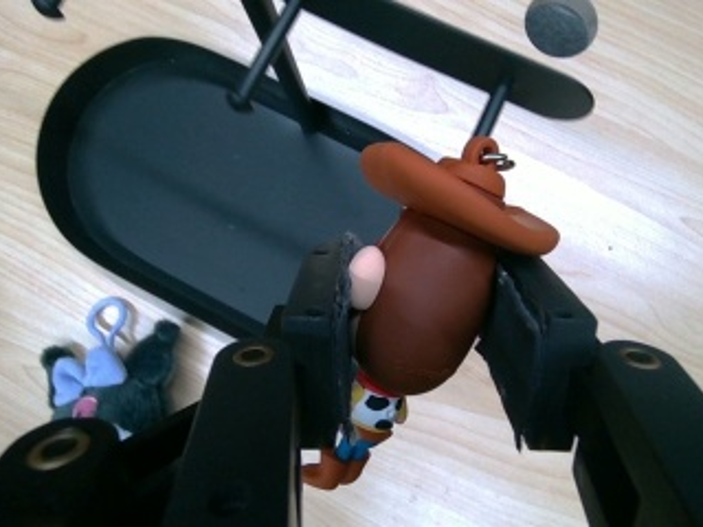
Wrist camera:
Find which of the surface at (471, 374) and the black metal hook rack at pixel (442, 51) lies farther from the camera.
The surface at (471, 374)
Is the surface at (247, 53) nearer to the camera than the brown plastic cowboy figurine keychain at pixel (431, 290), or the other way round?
The brown plastic cowboy figurine keychain at pixel (431, 290)
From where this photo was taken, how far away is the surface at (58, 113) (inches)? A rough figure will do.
13 in
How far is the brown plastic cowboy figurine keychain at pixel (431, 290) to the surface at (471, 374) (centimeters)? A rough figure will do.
24 cm
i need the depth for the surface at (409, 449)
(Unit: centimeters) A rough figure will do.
31 cm
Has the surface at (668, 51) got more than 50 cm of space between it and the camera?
No
